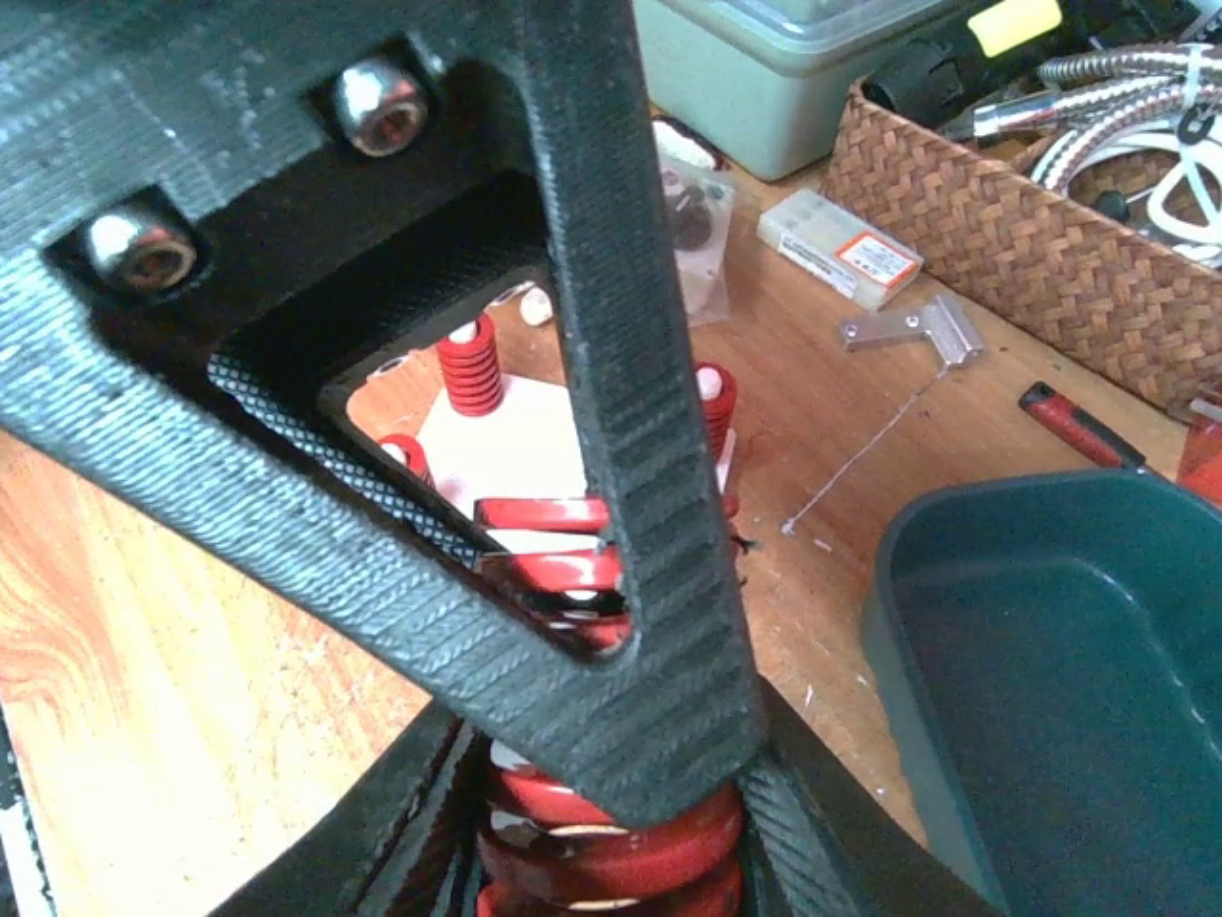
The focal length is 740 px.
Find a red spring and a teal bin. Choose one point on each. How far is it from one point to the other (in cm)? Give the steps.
Red spring: pixel (468, 362), depth ≈ 36.1 cm
Teal bin: pixel (1041, 625), depth ≈ 34.6 cm
Difference across the image ≈ 30.0 cm
Depth difference = 36.1 − 34.6 = 1.5 cm
Total distance = √(difference across the image² + depth difference²) = √(30.0² + 1.5²) = 30.0 cm
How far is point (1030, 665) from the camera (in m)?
0.336
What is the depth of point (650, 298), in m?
0.060
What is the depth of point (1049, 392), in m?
0.406
